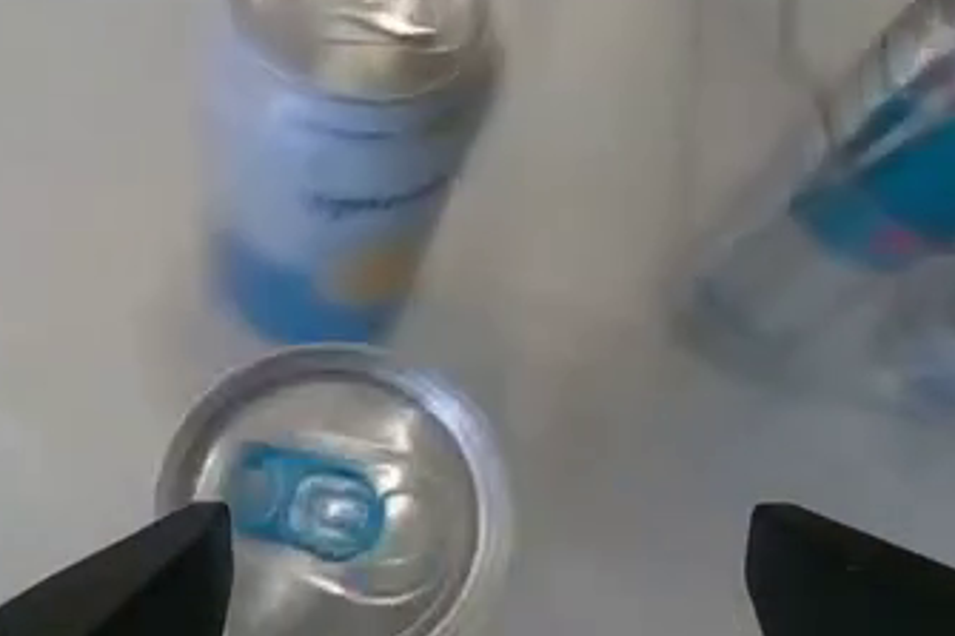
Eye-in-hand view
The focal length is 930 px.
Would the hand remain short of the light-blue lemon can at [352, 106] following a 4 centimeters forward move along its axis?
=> Yep
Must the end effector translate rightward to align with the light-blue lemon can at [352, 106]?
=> Nope
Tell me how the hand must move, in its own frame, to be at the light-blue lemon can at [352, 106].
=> 2.3 centimeters left, 4.6 centimeters up, 8.4 centimeters forward
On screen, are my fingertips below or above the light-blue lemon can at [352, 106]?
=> Below
